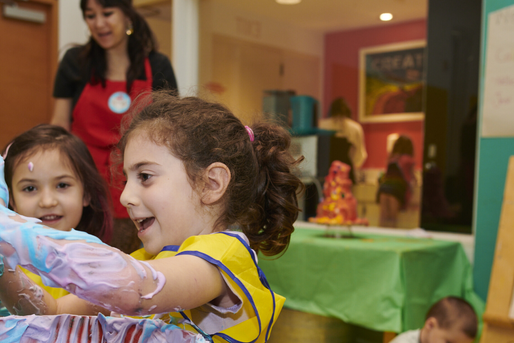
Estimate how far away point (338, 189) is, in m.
2.621
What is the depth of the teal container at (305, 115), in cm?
326.2
